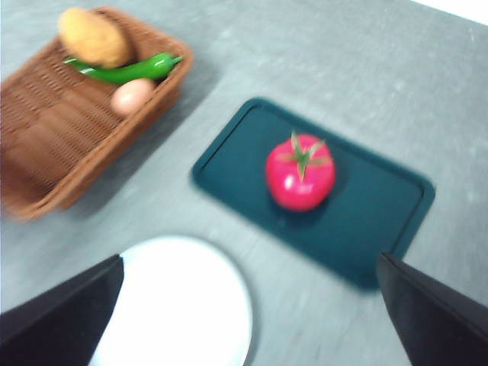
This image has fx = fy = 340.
**Question:** Real-world size check: the yellow-brown oval fruit at column 90, row 37 or the tray at column 374, row 211, which is smaller?
Options: the tray | the yellow-brown oval fruit
**Answer:** the yellow-brown oval fruit

**Question:** Someone wants to drag the tomato at column 300, row 168 to the basket at column 63, row 135. Do they drag it right or left in the picture?
Options: left | right
**Answer:** left

**Question:** Does the width of the tomato at column 300, row 168 exceed 10 cm?
Options: No | Yes
**Answer:** No

**Question:** relative to the tomato at column 300, row 168, is the yellow-brown oval fruit at column 90, row 37 left or right in the picture?
Options: right | left
**Answer:** left

**Question:** Is the tray at column 374, row 211 to the right of the yellow-brown oval fruit at column 90, row 37 or to the left of it, in the image?
Options: right | left
**Answer:** right

**Question:** Which is it in the photo: is the tray at column 374, row 211 up or down from the yellow-brown oval fruit at column 90, row 37?
Options: down | up
**Answer:** down

